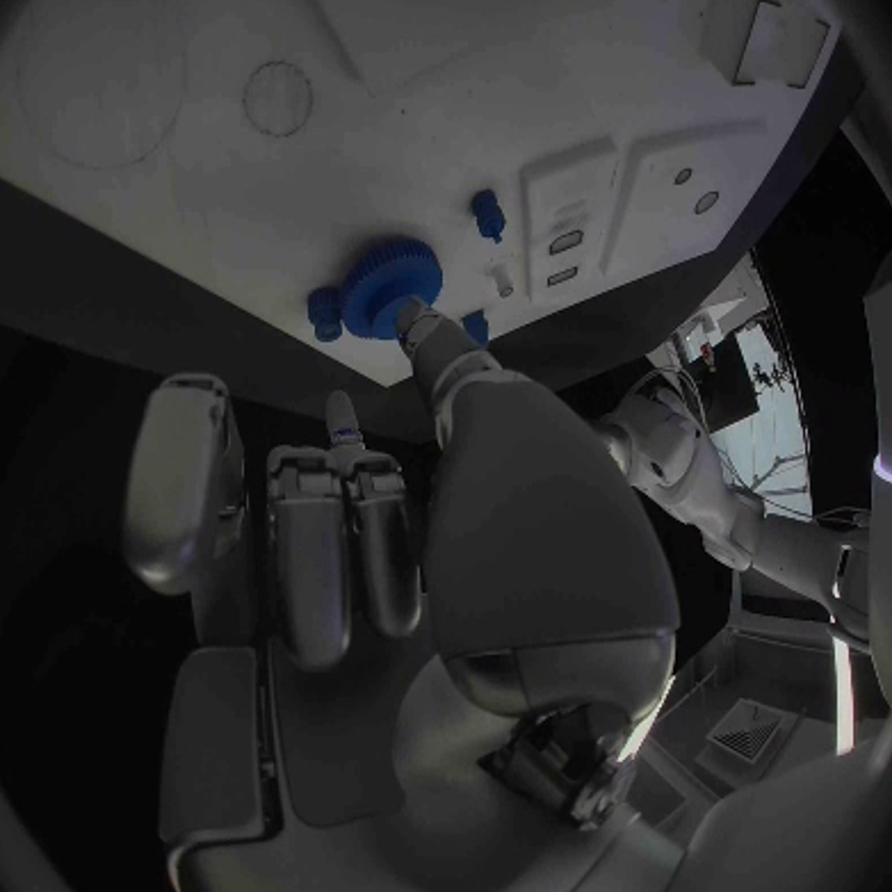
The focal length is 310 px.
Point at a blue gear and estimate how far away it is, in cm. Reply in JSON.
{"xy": [398, 270], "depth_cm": 15.2}
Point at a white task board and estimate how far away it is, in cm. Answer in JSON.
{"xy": [204, 156], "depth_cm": 7.5}
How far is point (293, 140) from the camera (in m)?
0.086
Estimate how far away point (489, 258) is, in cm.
18.3
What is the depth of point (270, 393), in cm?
25.9
